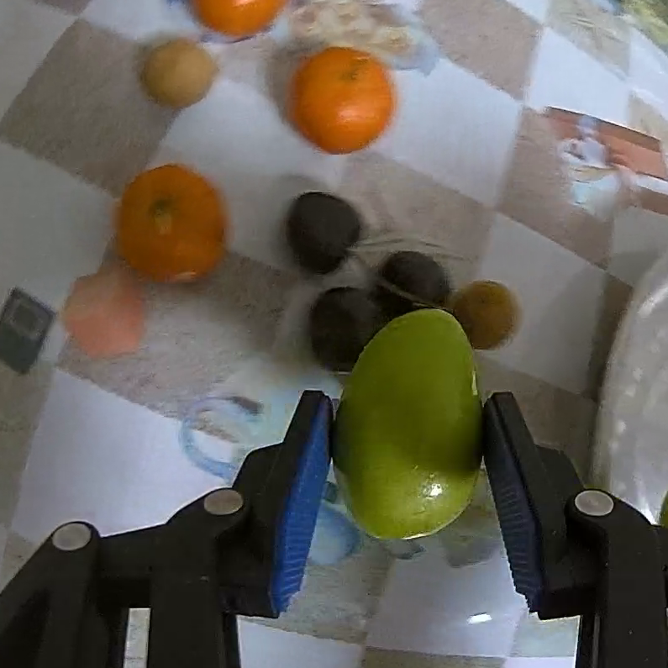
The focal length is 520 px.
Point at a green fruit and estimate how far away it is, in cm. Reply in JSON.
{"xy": [408, 418], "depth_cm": 10.6}
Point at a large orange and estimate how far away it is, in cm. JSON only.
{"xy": [170, 213], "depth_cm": 13.9}
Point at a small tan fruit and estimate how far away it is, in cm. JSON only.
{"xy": [180, 70], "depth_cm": 15.8}
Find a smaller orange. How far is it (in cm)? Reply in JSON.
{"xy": [343, 96], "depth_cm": 16.8}
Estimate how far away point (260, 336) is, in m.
0.170
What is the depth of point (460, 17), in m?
0.236
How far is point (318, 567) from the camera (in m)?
0.157
